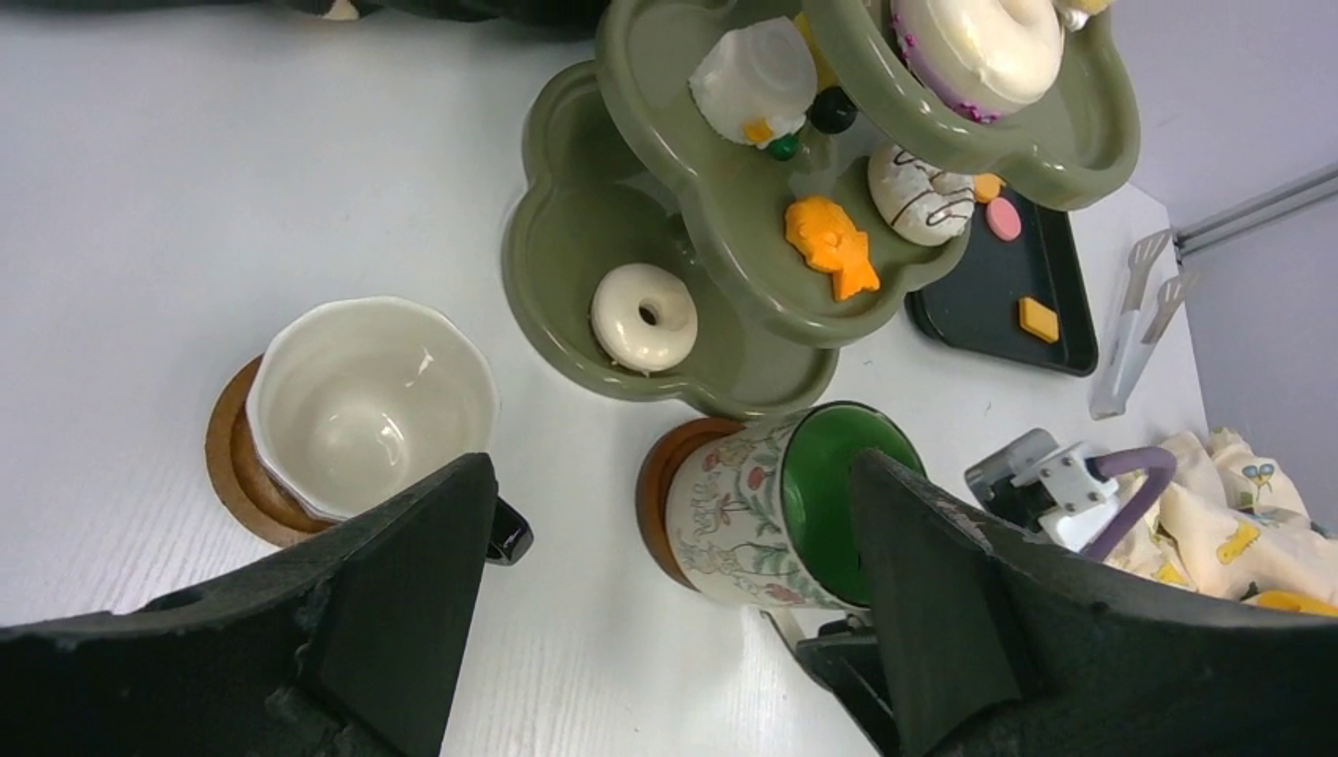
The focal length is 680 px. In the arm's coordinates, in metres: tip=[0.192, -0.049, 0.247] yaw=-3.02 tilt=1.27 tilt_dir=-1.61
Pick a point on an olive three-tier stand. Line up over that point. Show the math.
Olive three-tier stand: pixel (560, 261)
Spot straight below the gripper: (509, 538)
Offset right in the picture ≈ 0.041 m
Offset up in the picture ≈ 0.180 m
Picture right, in the arm's axes = (cos(yaw), sin(yaw)) = (cos(-3.02), sin(-3.02)) = (-0.993, -0.121)
Picture up, in the arm's axes = (-sin(yaw), cos(yaw)) = (0.121, -0.993)
Move = offset right × picture right + offset up × picture up = 0.041 × (-0.993, -0.121) + 0.180 × (0.121, -0.993) = (-0.019, -0.184) m
Target = tip + move = (0.192, -0.049) + (-0.019, -0.184) = (0.173, -0.233) m
Length of the move = √((-0.019)² + (-0.184)²) = 0.185 m
Lined up before moving (within 0.02 m)? 0.185 ≥ 0.02, so no
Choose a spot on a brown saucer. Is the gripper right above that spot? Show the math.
Brown saucer: pixel (660, 473)
Spot straight below the gripper: (509, 538)
Offset right in the picture ≈ 0.111 m
Offset up in the picture ≈ 0.055 m
Picture right, in the arm's axes = (cos(yaw), sin(yaw)) = (cos(-3.02), sin(-3.02)) = (-0.993, -0.121)
Picture up, in the arm's axes = (-sin(yaw), cos(yaw)) = (0.121, -0.993)
Move = offset right × picture right + offset up × picture up = 0.111 × (-0.993, -0.121) + 0.055 × (0.121, -0.993) = (-0.104, -0.068) m
Target = tip + move = (0.192, -0.049) + (-0.104, -0.068) = (0.088, -0.117) m
Length of the move = √((-0.104)² + (-0.068)²) = 0.124 m
Lined up (within 0.02 m)? 0.124 ≥ 0.02, so no
